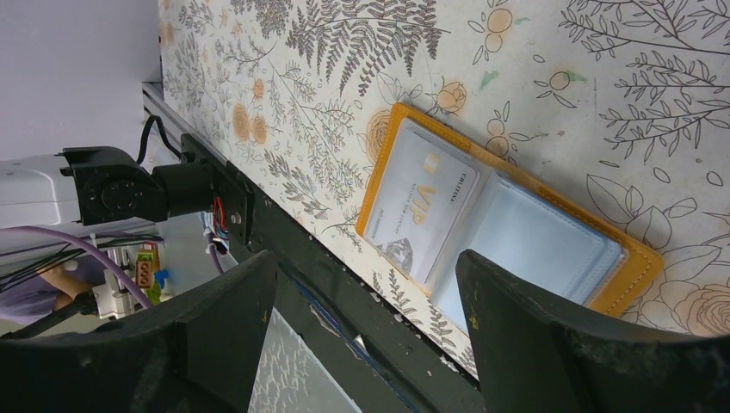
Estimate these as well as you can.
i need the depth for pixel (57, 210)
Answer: 34.7 centimetres
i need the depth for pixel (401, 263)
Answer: 24.6 centimetres
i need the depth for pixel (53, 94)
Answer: 56.7 centimetres
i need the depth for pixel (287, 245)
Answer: 37.6 centimetres
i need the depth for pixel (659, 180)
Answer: 14.6 centimetres
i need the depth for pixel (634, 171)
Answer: 15.2 centimetres
